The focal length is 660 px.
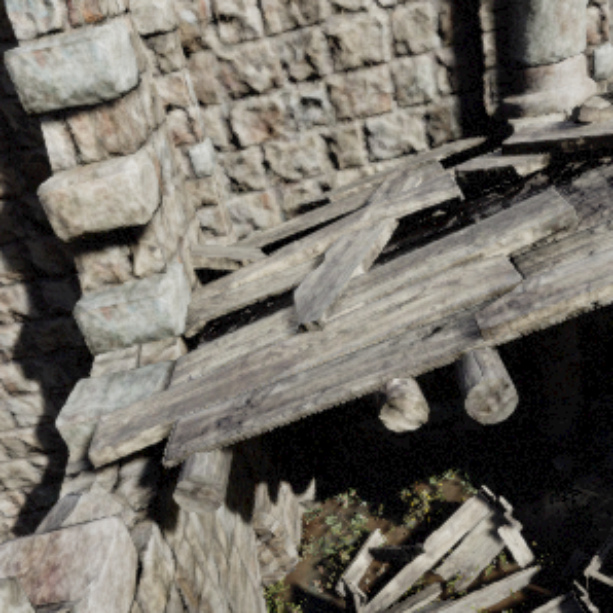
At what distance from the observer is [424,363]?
12.5ft

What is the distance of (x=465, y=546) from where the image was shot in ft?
25.0

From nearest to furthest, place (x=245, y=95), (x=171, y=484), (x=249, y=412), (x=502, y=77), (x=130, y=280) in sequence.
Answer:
(x=249, y=412), (x=171, y=484), (x=130, y=280), (x=502, y=77), (x=245, y=95)

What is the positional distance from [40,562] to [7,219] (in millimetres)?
5164

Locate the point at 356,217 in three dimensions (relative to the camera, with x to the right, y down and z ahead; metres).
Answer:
(0.51, -0.79, 6.31)

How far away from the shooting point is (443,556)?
7807mm

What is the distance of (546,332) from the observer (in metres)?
7.85

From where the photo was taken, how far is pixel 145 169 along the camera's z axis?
19.6ft

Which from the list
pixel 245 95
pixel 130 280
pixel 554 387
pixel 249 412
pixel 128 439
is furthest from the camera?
pixel 554 387

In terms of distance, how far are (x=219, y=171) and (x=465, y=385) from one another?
4.93 m

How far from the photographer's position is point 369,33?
7150mm

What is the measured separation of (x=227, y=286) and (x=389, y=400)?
2944mm

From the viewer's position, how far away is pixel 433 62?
23.7 feet

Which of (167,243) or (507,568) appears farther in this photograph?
(507,568)

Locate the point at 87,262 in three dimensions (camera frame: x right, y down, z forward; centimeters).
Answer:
(-184, -33, 614)

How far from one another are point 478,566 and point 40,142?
22.1 ft

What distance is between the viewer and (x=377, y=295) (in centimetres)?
471

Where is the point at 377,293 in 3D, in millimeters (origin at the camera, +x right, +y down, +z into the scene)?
(534, -71, 4737)

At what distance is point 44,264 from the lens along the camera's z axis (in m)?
8.22

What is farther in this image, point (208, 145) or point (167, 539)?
point (208, 145)

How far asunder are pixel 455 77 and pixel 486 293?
12.8ft

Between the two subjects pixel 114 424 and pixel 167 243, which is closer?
pixel 114 424

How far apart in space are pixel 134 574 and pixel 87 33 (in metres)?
4.16
